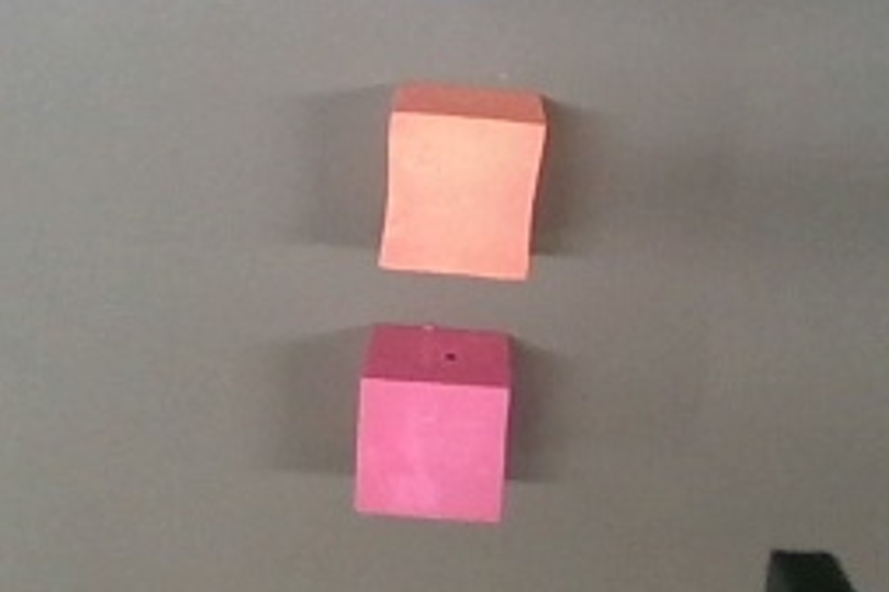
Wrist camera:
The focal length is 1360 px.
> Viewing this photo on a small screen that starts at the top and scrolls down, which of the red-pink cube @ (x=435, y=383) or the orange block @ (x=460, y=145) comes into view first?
the orange block
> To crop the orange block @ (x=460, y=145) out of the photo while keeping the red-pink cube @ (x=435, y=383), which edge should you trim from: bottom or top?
top
